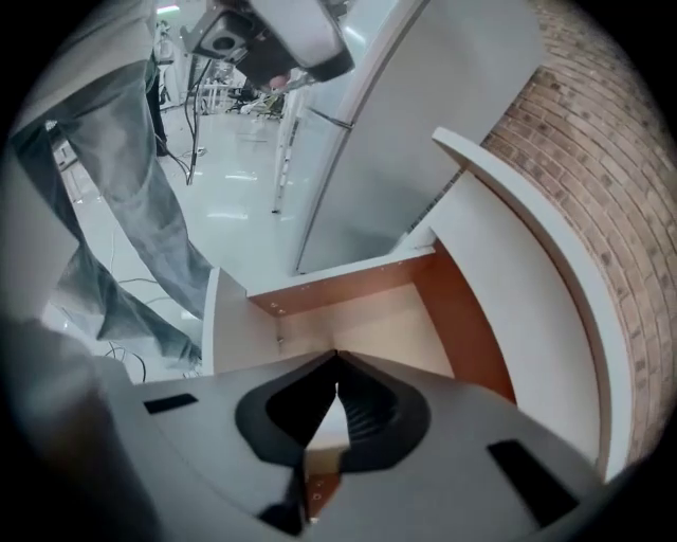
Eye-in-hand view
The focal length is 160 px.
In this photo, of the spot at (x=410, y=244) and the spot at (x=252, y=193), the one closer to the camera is the spot at (x=410, y=244).
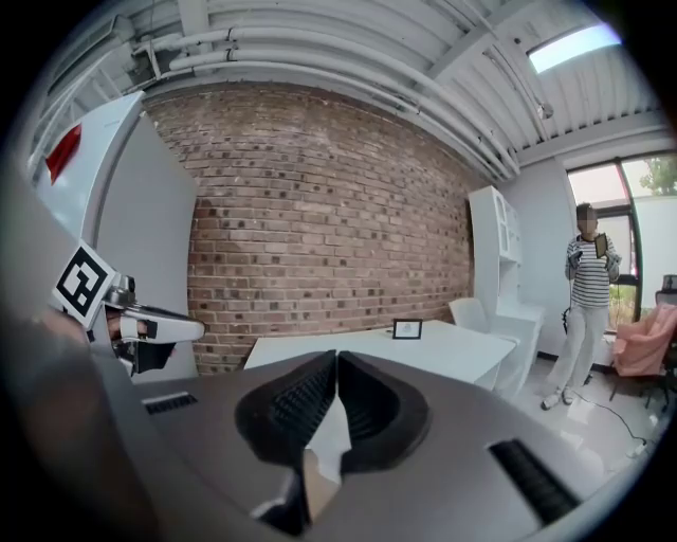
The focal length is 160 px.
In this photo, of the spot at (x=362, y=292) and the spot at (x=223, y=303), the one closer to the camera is the spot at (x=223, y=303).
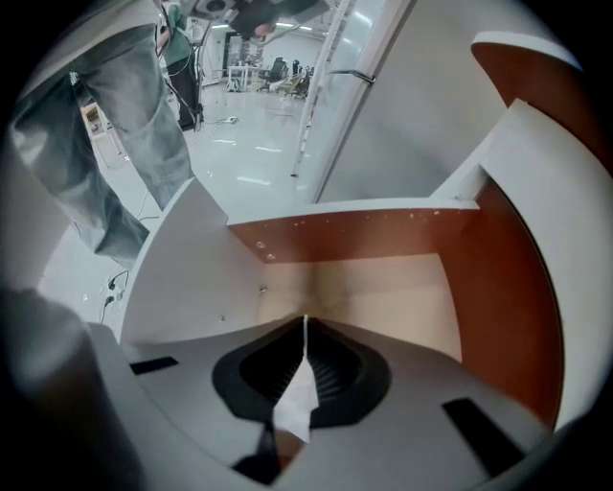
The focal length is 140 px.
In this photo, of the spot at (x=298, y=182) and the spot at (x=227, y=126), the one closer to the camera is the spot at (x=298, y=182).
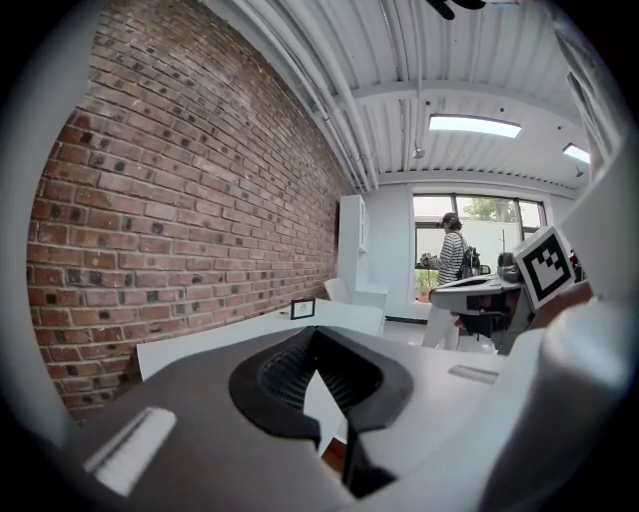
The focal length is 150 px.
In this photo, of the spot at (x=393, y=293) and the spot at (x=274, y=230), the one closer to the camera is the spot at (x=274, y=230).
